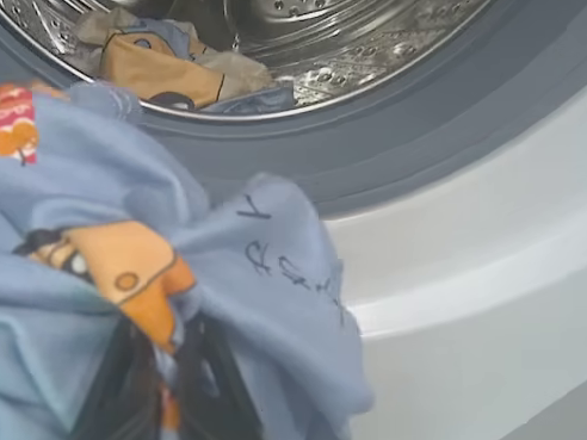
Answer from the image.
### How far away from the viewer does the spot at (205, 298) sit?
about 8.7 cm

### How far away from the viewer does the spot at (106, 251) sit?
about 8.0 cm

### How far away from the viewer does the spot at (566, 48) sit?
about 24.3 cm

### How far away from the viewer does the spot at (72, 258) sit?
about 8.2 cm

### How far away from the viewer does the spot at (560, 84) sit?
about 25.4 cm

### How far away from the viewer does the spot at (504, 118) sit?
about 26.4 cm

